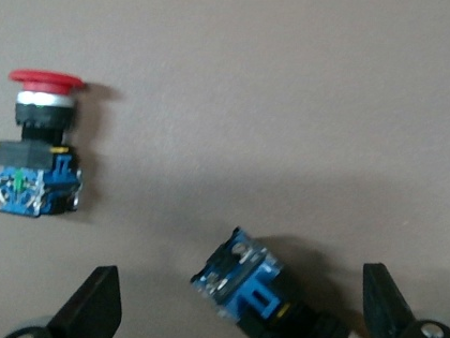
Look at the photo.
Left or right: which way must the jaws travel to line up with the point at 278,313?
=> The point at 278,313? right.
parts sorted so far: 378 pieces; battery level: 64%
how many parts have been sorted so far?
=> 378 pieces
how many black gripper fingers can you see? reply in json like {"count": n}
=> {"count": 2}
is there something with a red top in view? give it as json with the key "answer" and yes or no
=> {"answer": "yes"}
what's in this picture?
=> a red-topped push button switch with a blue base and another blue and black switch part lie on a plain greyish-beige surface, with two black gripper fingers at the bottom edge.
